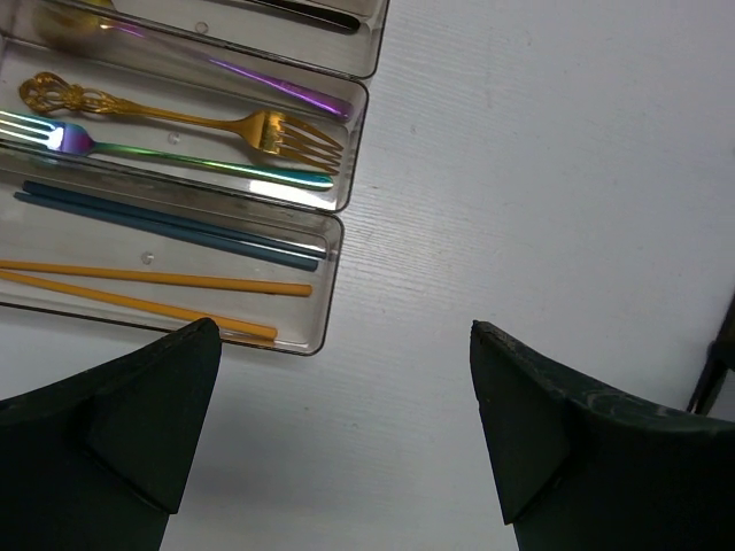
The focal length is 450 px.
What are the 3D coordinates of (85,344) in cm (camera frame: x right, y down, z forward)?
(-16.8, 4.0, 27.5)

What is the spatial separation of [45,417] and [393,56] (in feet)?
1.047

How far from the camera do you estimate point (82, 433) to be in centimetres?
7.7

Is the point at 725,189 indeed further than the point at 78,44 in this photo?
Yes

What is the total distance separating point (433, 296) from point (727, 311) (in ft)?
0.815

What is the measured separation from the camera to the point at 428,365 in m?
0.312

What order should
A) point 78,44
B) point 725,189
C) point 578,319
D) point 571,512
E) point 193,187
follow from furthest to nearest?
point 725,189, point 578,319, point 78,44, point 193,187, point 571,512

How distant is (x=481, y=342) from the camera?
134 millimetres

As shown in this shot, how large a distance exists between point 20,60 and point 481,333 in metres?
0.324

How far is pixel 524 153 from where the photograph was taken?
1.100 ft

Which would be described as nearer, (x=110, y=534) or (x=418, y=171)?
(x=110, y=534)

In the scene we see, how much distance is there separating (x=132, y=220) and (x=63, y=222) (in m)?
0.041

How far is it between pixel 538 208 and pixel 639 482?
303mm

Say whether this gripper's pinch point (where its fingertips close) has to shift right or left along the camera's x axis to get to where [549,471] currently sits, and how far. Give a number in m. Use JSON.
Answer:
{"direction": "right", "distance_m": 0.042}

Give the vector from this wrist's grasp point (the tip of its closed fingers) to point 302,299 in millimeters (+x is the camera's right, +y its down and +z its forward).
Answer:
(-32, -4, 149)

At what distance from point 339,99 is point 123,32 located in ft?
0.470

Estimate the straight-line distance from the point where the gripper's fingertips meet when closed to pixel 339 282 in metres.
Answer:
0.157

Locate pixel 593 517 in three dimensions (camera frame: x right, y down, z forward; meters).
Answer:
(0.038, 0.039, 0.072)

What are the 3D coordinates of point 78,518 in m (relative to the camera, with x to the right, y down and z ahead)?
(-0.049, 0.042, 0.078)

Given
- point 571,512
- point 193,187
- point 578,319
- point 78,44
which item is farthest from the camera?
point 578,319

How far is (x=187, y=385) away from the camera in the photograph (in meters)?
0.123

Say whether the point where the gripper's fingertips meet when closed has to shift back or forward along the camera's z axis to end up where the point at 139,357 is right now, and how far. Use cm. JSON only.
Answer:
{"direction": "back", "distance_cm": 4.3}

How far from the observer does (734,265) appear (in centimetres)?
36.2

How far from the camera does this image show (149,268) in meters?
0.283

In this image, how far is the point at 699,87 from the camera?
14.45 inches

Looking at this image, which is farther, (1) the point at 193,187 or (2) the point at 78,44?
(2) the point at 78,44

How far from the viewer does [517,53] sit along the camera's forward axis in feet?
1.113
